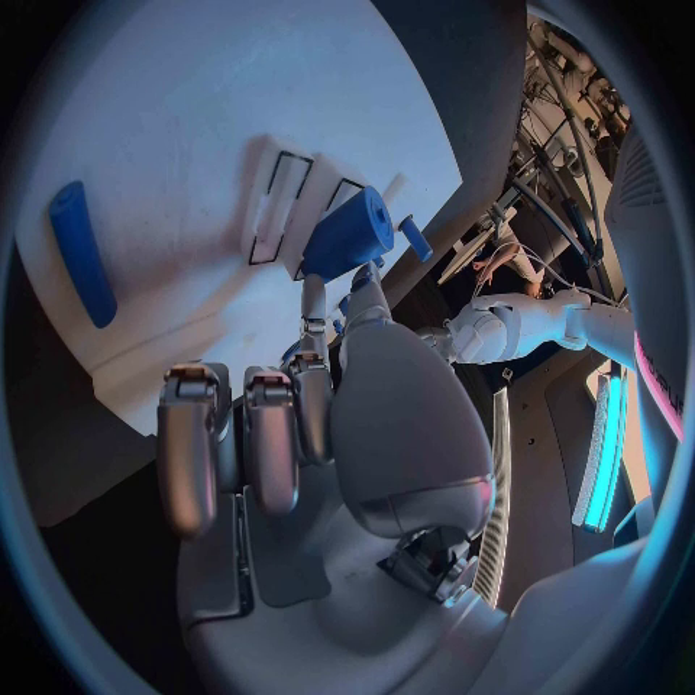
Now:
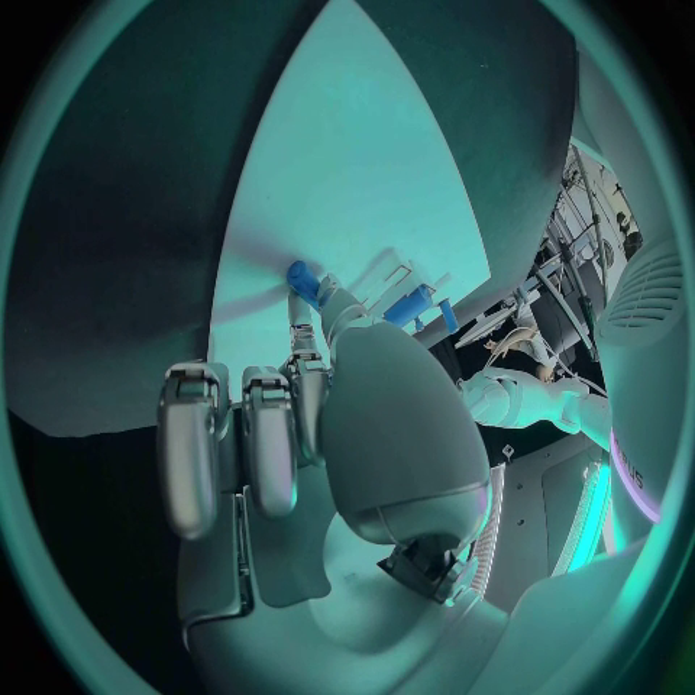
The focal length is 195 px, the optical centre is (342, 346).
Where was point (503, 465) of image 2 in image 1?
[504, 389]
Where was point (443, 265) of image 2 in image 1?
[387, 159]
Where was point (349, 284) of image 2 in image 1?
[225, 227]
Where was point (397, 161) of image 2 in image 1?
out of view
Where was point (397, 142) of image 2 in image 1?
out of view
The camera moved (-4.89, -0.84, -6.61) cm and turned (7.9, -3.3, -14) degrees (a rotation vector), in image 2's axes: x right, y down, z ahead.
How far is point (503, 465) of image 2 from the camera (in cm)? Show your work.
In image 1: (504, 389)
Lens distortion: too large to triangulate
Estimated depth ≈ 210.7 cm
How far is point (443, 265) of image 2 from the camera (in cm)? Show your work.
In image 1: (387, 159)
Lens distortion: too large to triangulate
Estimated depth ≈ 19.0 cm
